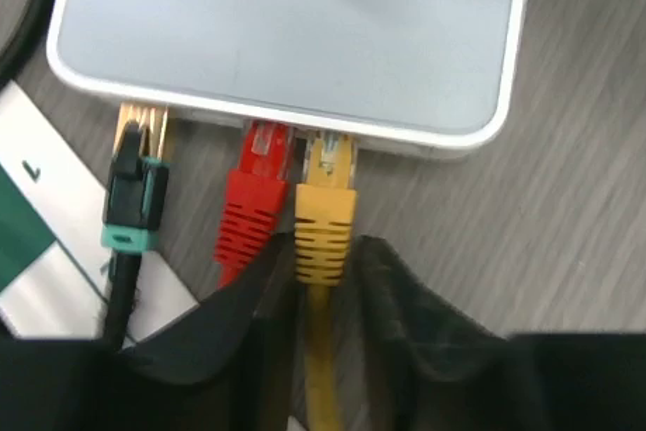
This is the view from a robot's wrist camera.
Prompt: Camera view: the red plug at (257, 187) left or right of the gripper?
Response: Left.

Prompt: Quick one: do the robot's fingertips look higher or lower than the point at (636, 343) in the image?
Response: Higher.

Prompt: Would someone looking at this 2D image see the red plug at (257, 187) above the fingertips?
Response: Yes.

